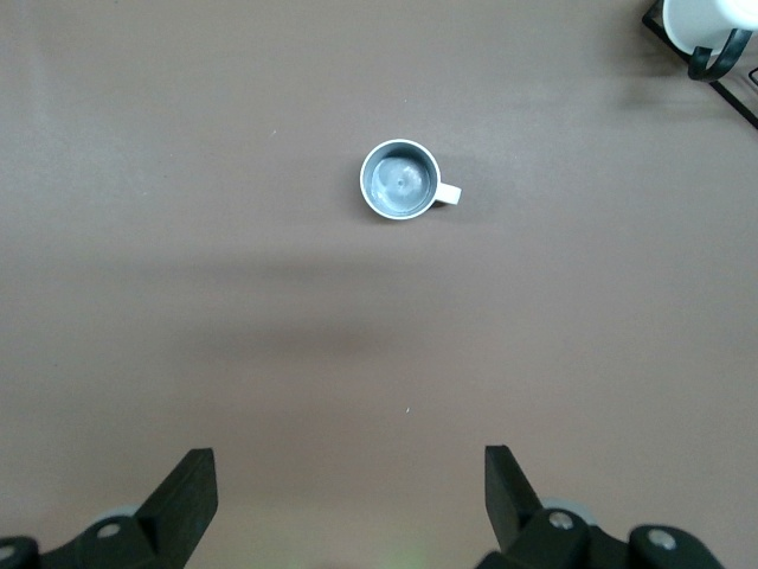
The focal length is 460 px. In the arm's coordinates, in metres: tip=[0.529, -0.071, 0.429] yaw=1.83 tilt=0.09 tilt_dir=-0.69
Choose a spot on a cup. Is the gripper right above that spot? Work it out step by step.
Cup: pixel (403, 181)
Going straight down, the gripper lands at: (395, 275)
Offset right in the picture ~ 0.011 m
Offset up in the picture ~ 0.117 m
Picture right, in the arm's axes = (cos(yaw), sin(yaw)) = (cos(1.83), sin(1.83)) = (-0.256, 0.967)
Picture up, in the arm's axes = (-sin(yaw), cos(yaw)) = (-0.967, -0.256)
Move = offset right * picture right + offset up * picture up = 0.011 * (-0.256, 0.967) + 0.117 * (-0.967, -0.256) = (-0.116, -0.019) m
Target = tip + move = (0.529, -0.071) + (-0.116, -0.019) = (0.413, -0.090) m
Length of the move = sqrt((-0.116)**2 + (-0.019)**2) = 0.118 m
Lined up (within 0.02 m)? 0.118 >= 0.02, so no
